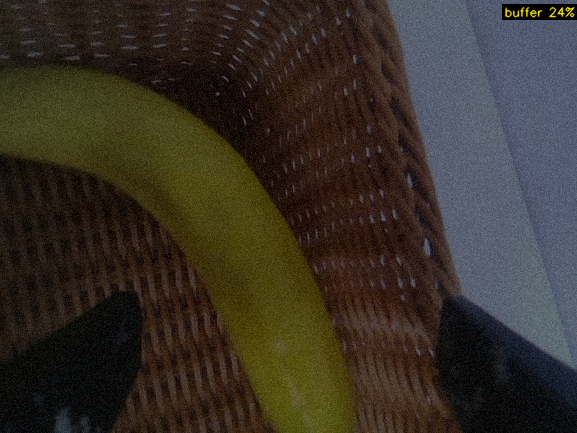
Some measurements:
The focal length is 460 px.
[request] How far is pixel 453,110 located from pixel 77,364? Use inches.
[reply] 10.1 in.
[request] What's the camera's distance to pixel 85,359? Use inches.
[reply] 3.6 in.
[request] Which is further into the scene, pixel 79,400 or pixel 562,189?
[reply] Pixel 562,189.
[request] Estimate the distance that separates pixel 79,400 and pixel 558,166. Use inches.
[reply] 11.5 in.
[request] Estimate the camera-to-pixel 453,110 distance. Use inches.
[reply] 11.2 in.
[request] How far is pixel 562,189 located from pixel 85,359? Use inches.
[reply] 11.4 in.
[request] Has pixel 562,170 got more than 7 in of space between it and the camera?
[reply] Yes.
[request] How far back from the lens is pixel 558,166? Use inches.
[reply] 11.3 in.
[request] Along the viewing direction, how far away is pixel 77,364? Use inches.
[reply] 3.4 in.
